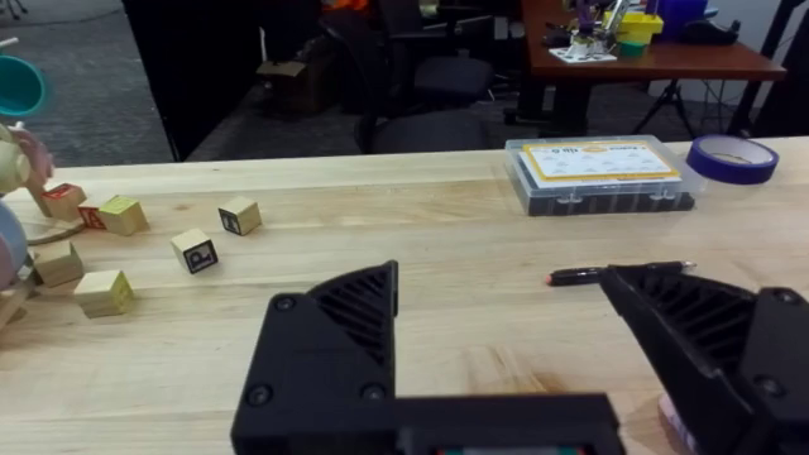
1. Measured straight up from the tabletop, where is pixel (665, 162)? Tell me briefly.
Pixel (665, 162) is 0.034 m above the tabletop.
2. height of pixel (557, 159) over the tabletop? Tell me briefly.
Pixel (557, 159) is 0.037 m above the tabletop.
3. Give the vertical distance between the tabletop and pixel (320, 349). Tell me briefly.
Relative to the tabletop, the height of pixel (320, 349) is 0.219 m.
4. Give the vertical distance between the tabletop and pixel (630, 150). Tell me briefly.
Relative to the tabletop, the height of pixel (630, 150) is 0.037 m.
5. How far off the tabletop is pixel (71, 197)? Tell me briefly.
Measured up from the tabletop, pixel (71, 197) is at 0.028 m.
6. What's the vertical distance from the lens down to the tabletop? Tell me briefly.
The lens's height over the tabletop is 0.296 m.
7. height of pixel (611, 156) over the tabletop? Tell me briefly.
Pixel (611, 156) is 0.037 m above the tabletop.
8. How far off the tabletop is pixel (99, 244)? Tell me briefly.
Measured up from the tabletop, pixel (99, 244) is at 0.000 m.
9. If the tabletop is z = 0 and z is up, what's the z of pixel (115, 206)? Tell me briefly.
Pixel (115, 206) is 0.028 m above the tabletop.
